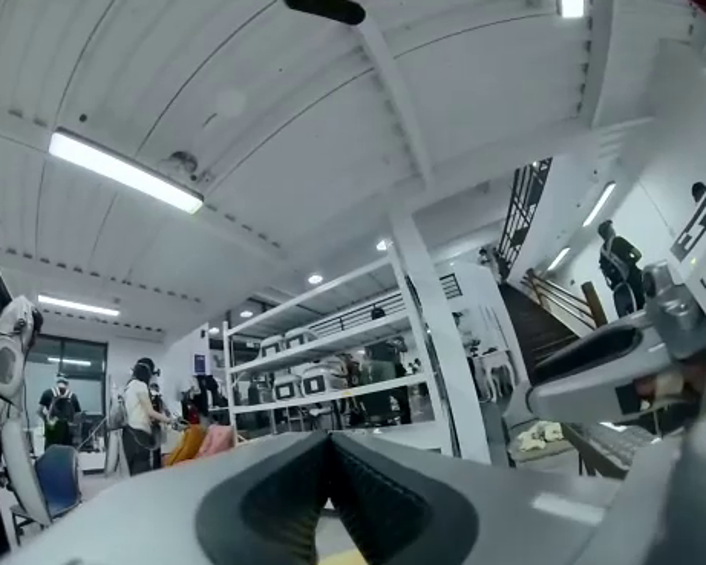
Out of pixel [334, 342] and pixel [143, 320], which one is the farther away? pixel [143, 320]
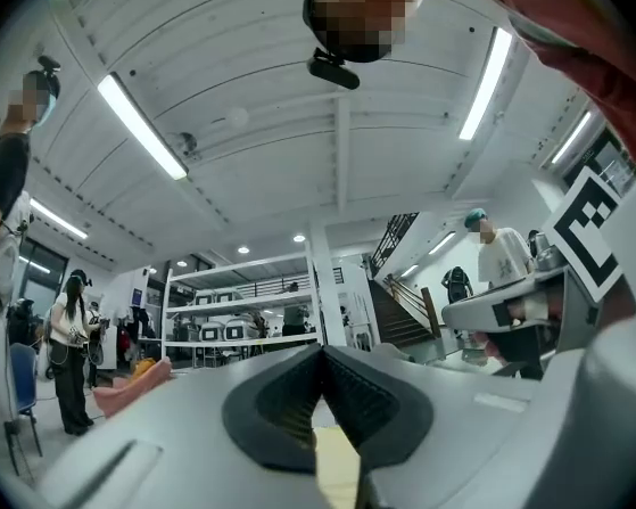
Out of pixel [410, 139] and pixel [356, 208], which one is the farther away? pixel [356, 208]
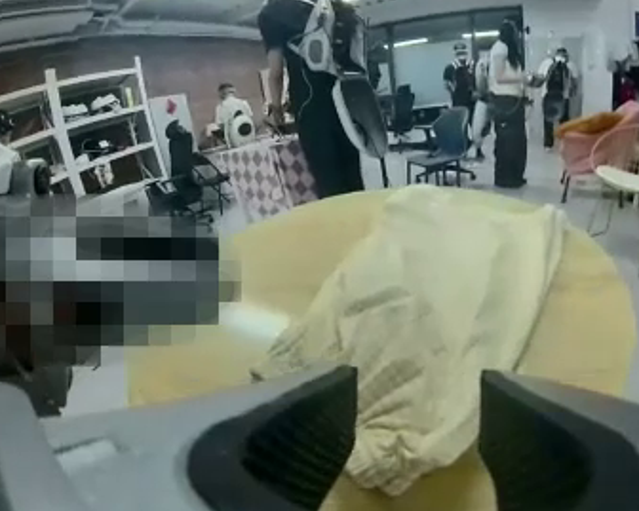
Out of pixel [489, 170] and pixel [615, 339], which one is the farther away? pixel [489, 170]
